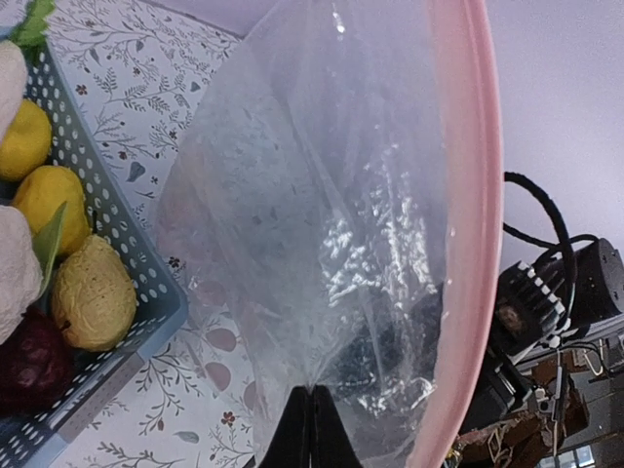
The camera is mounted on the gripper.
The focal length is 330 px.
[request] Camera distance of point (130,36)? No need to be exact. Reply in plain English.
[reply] That's 40 cm.
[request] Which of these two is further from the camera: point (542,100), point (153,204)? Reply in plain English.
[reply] Point (542,100) sits farther back.
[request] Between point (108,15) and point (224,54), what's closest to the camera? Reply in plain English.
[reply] The nearer one is point (108,15).
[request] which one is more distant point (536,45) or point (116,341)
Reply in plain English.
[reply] I'd go with point (536,45).
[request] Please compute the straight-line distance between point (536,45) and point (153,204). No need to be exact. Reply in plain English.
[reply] Straight line: 78 cm.
